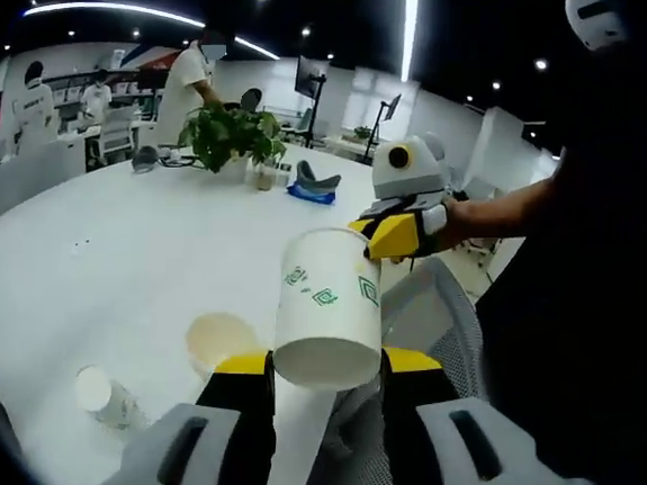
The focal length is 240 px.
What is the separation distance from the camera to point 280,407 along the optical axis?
23.8 centimetres

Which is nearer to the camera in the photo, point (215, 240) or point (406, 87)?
point (215, 240)

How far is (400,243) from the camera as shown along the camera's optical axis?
0.514 ft

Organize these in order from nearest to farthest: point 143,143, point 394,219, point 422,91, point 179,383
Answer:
point 394,219, point 179,383, point 143,143, point 422,91

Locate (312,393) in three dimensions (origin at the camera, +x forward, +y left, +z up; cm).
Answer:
(26.7, 1.5, -19.8)

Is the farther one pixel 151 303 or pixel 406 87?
pixel 406 87

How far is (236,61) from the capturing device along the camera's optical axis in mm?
4673

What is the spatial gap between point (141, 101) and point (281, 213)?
16.276 feet

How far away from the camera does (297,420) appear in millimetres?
229

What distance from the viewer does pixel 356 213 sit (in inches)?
33.53

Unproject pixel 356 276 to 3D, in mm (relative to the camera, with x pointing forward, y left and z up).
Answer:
(125, -17, -18)

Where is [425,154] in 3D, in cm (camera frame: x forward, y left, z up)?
(22.2, -10.8, 9.2)

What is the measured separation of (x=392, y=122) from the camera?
15.925 ft

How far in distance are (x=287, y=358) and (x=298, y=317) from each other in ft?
0.069

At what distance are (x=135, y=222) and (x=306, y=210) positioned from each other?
522 millimetres

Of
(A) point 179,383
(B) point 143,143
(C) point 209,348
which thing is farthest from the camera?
(B) point 143,143

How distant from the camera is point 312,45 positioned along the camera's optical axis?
155.92 inches

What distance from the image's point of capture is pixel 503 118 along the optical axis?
3041 millimetres

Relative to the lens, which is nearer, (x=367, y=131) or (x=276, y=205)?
(x=276, y=205)

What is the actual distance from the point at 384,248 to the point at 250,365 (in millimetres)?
104

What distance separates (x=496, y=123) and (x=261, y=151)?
4.586 meters

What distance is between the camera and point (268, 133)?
0.745 metres

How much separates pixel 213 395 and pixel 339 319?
0.062 meters
